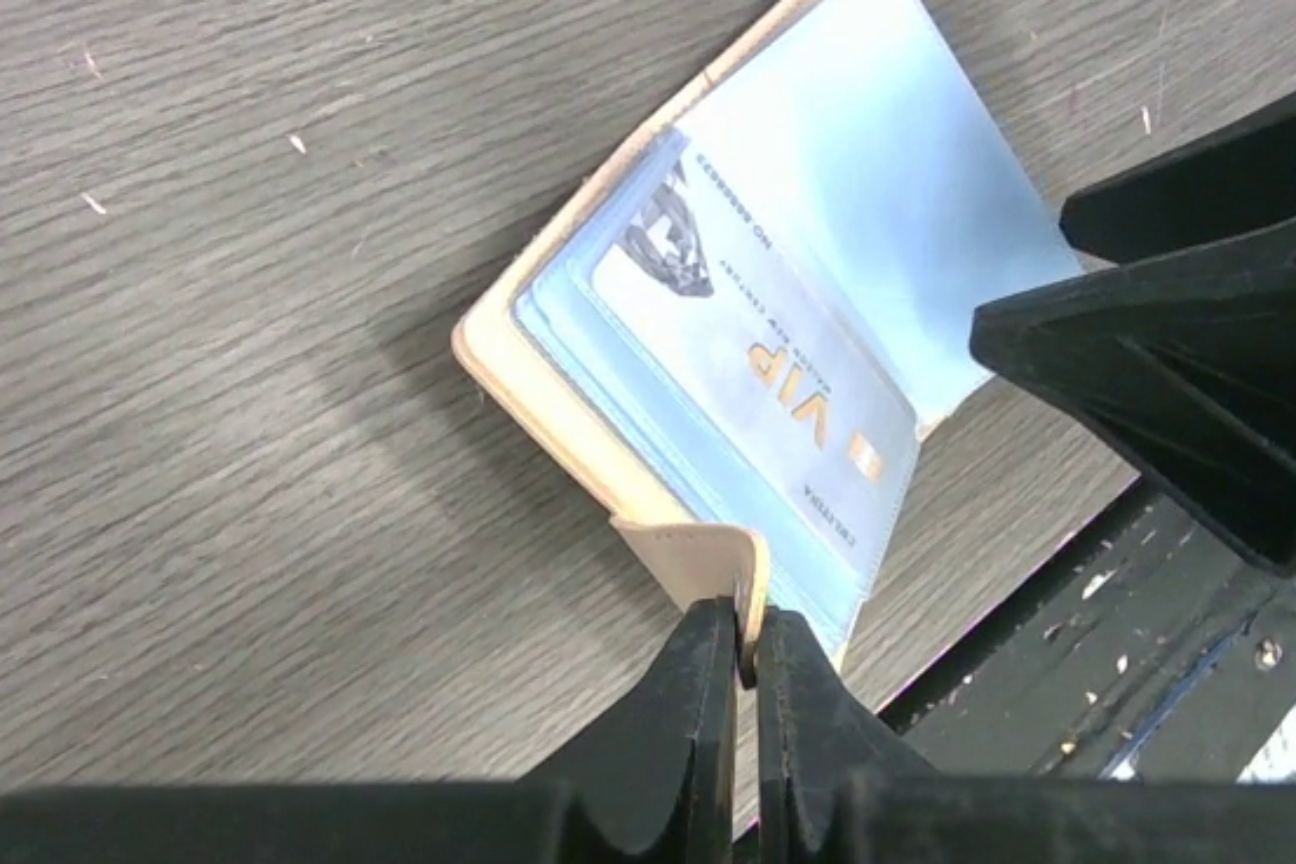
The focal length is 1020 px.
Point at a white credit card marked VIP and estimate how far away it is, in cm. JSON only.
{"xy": [747, 339], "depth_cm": 20.6}
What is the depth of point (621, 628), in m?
0.218
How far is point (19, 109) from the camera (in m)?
0.158
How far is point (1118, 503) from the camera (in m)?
0.318
